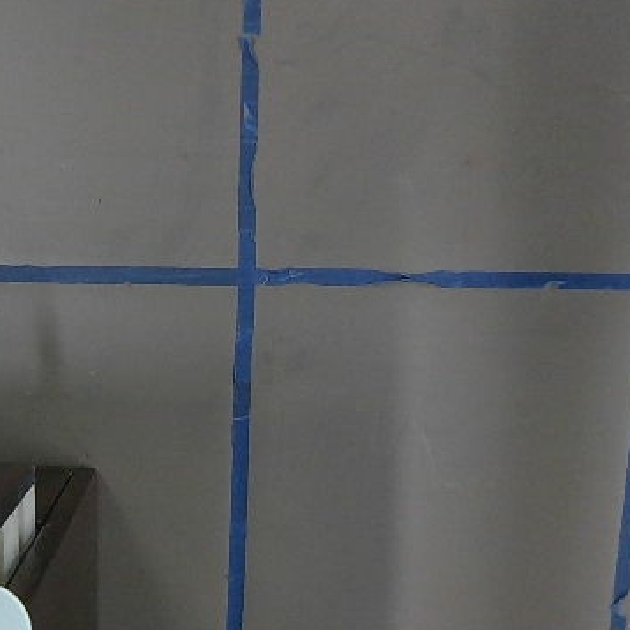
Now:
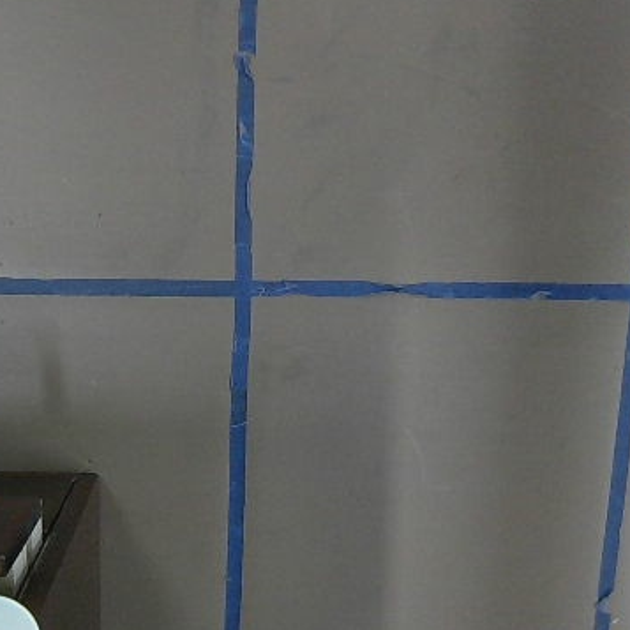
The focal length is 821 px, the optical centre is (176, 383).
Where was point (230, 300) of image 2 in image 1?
[233, 289]
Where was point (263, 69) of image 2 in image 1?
[268, 52]
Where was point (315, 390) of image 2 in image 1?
[320, 383]
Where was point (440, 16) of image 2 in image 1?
out of view
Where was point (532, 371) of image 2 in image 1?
[544, 363]
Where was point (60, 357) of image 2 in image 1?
[58, 347]
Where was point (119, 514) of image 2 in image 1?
[117, 510]
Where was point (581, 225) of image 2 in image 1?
[595, 212]
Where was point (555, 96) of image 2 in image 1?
[567, 80]
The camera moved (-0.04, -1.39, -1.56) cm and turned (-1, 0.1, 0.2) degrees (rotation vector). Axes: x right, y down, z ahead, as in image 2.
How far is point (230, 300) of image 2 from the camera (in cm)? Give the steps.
Same point in image 1: (233, 289)
Lens distortion: small
Without the rotation = (233, 289) rotated by (1, -0.1, -0.2) degrees = (231, 274)
Disparity in y = 274 - 300 = -26 px
Pixels from centre = 274 - 383 = -109 px
Depth = (focal length · move down - pixels from centre · move ahead) / disparity = (821 · (-1.39) - (-109) · (-1.56)) / (-26) = (-1141.19 - 170.04) / (-26) = -1311.23 / (-26) = 50.4 cm
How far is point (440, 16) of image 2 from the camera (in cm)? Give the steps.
Same point in image 1: out of view, so can't triangulate
Depth ≈ 46.9 cm
